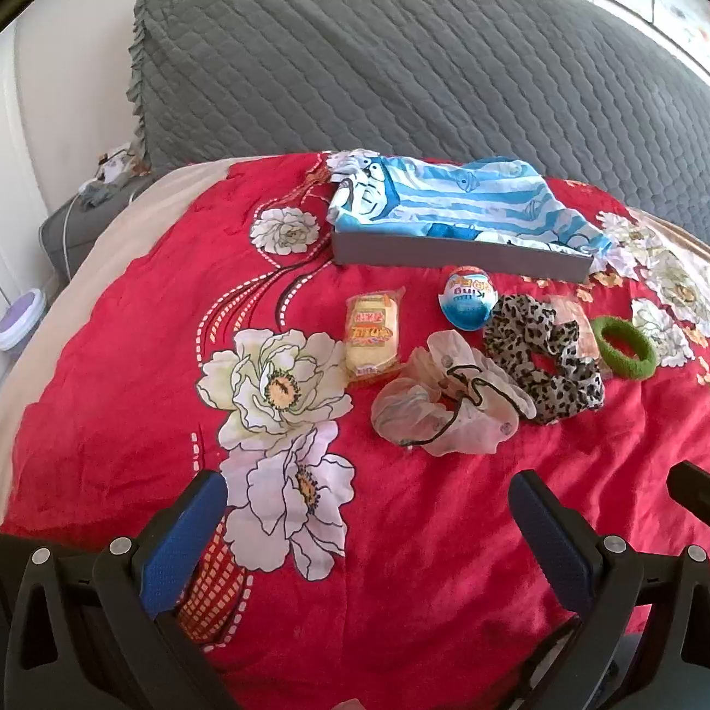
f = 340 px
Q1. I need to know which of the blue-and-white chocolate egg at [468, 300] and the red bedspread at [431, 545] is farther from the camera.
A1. Looks like the blue-and-white chocolate egg.

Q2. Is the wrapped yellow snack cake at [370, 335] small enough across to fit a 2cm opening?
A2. nope

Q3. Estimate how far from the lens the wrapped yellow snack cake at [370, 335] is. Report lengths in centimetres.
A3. Its depth is about 25.1cm.

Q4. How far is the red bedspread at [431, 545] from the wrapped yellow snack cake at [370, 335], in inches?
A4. My estimate is 6.0in.

